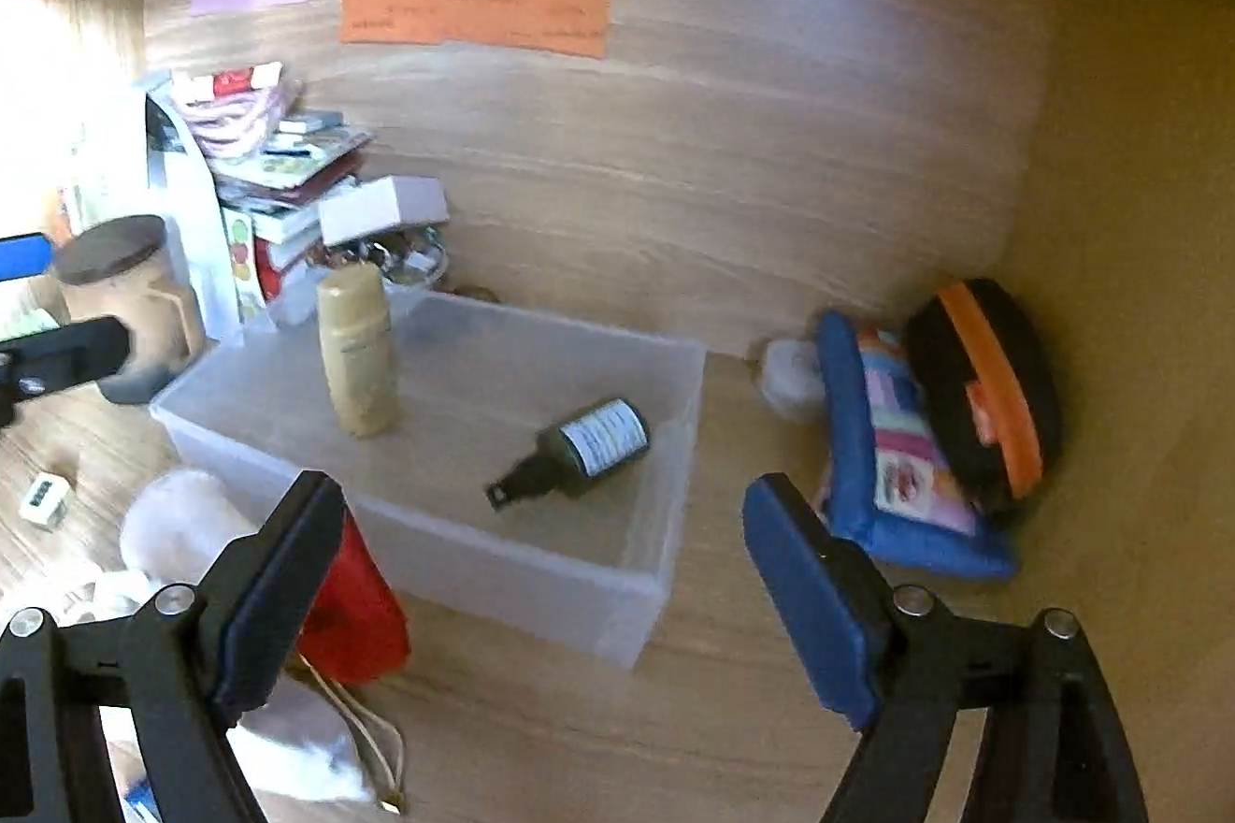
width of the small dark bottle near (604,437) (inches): 1.6
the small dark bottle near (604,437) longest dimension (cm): 9.2
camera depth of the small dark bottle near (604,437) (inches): 11.8
